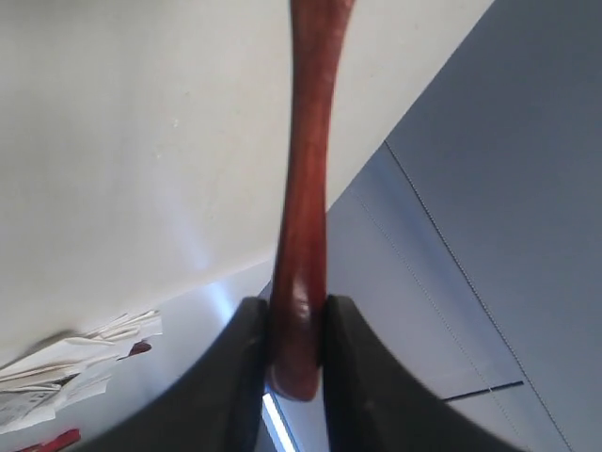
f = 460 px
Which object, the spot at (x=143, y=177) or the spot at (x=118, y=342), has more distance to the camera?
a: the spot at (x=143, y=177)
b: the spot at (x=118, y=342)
b
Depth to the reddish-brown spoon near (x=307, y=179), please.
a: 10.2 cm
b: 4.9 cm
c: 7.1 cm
a
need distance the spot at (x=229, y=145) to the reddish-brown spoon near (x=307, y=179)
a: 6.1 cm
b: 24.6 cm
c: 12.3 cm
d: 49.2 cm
b
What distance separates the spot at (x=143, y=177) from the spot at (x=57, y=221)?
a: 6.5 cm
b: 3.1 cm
a
